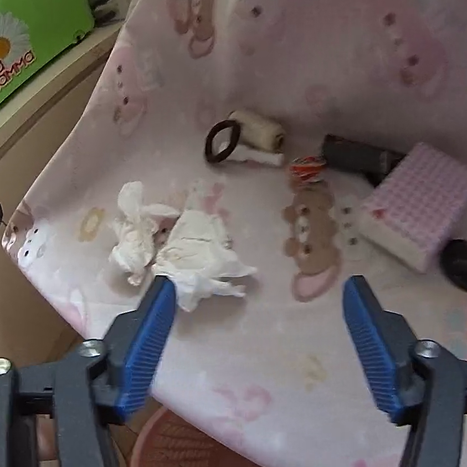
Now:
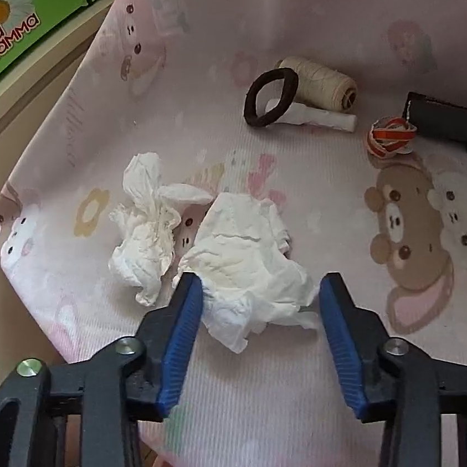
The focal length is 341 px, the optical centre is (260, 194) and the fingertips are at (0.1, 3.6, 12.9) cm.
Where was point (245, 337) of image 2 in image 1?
[195, 301]
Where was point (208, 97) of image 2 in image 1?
[178, 138]
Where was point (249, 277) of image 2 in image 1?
[201, 264]
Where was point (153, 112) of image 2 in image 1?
[137, 149]
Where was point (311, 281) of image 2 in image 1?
[243, 268]
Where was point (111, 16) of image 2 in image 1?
[105, 75]
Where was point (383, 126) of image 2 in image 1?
[300, 162]
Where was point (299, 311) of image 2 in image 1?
[232, 286]
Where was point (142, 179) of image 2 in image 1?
[131, 200]
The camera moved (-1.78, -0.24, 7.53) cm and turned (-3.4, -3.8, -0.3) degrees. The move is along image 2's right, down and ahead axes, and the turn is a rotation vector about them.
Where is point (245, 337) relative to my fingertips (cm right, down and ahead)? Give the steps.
Match in image 1: (195, 301)
Lens distortion: small
With the camera's turn undone = (195, 301) rotated by (3.4, 3.8, 0.3) degrees = (219, 278)
Shift in y = 278 - 337 = -59 px
Pixels from centre = 278 - 194 = 84 px
Depth = (focal length * move down - pixels from centre * move ahead) / shift = (341 * (-0.24) - 84 * 7.53) / (-59) = (-81.84 - 632.52) / (-59) = -714.36 / (-59) = 12.1 cm
Right of the camera: about -0.6 cm
Down from the camera: about 5.4 cm
From the fingertips = (right, down, depth) - fingertips = (-0.6, 5.4, 12.1) - (0.1, 3.6, 12.9) = (-0.7, 1.8, -0.8) cm
Between the fingers? maybe
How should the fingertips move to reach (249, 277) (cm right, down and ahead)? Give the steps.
Match in image 1: (201, 264)
Lens distortion: small
With the camera's turn undone = (201, 264) rotated by (3.4, 3.8, 0.3) degrees = (224, 242)
Shift in y = 242 - 277 = -35 px
Pixels from centre = 242 - 194 = 48 px
Depth = (focal length * move down - pixels from centre * move ahead) / shift = (341 * (-0.24) - 48 * 7.53) / (-35) = (-81.84 - 361.44) / (-35) = -443.28 / (-35) = 12.7 cm
Right of the camera = (x - centre x) * depth / focal length = (249 - 260) * 12.7 / 341 = -0.4 cm
Down from the camera = (y - centre y) * depth / focal length = (277 - 194) * 12.7 / 341 = 3.1 cm
From the fingertips = (right, down, depth) - fingertips = (-0.4, 3.1, 12.7) - (0.1, 3.6, 12.9) = (-0.5, -0.5, -0.2) cm
Between the fingers? yes
